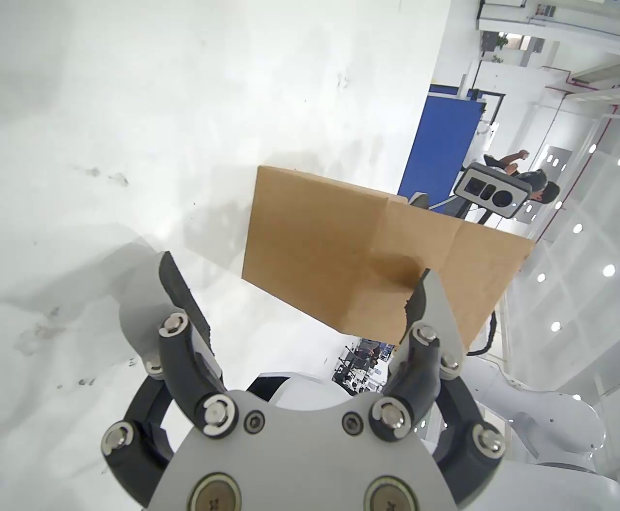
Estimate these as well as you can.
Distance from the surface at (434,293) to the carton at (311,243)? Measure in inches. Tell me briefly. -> Roughly 2.7 inches in a straight line.
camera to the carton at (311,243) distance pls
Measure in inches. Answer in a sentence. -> The camera is 5.3 inches from the carton at (311,243).
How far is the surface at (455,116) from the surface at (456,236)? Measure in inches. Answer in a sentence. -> I get 41.3 inches.
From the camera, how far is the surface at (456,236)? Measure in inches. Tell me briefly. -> Approximately 4.7 inches.
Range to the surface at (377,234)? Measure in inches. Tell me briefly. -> Maybe 4.6 inches.
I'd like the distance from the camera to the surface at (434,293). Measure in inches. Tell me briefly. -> Somewhere near 4.1 inches.
